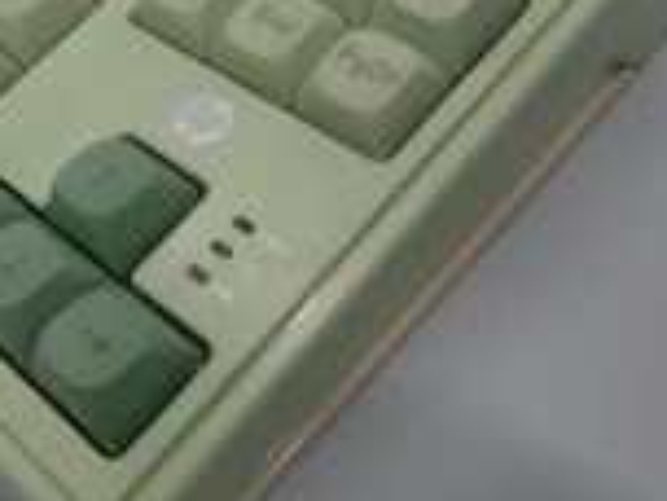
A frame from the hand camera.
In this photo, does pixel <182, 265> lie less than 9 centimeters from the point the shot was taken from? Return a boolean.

False

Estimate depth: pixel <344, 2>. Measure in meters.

From the lens, pixel <344, 2> is about 0.153 meters away.

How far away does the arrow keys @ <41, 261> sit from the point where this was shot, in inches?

The z-distance from the camera to the arrow keys @ <41, 261> is 5.2 inches.

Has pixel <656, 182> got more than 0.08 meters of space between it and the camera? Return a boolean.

True

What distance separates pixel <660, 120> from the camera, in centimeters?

Along the camera's viewing axis, pixel <660, 120> is 17.4 centimeters out.

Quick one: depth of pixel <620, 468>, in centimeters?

Pixel <620, 468> has a depth from the camera of 14.2 centimeters.

